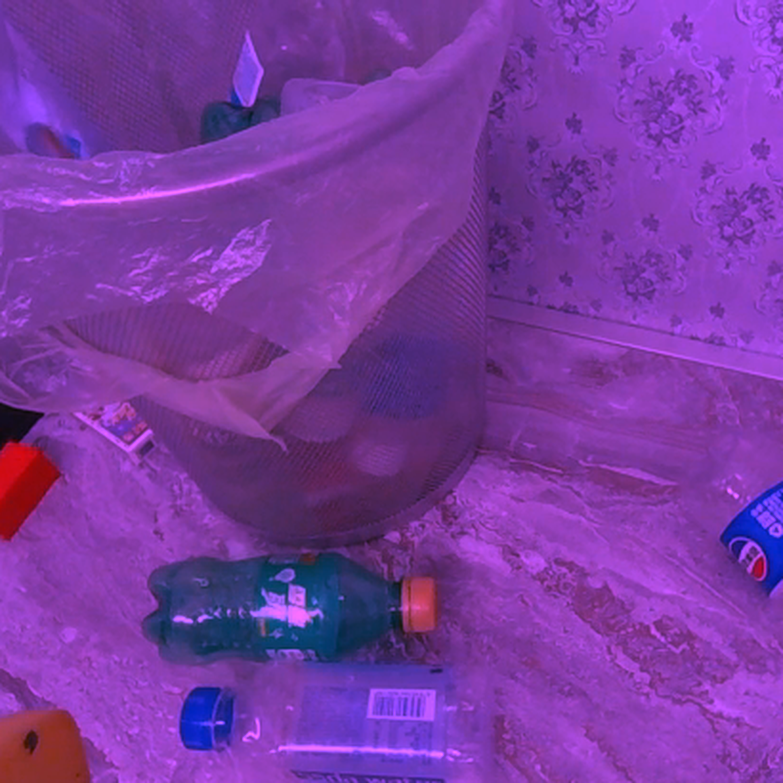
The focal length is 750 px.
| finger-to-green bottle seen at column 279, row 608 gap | 12.5 in. |
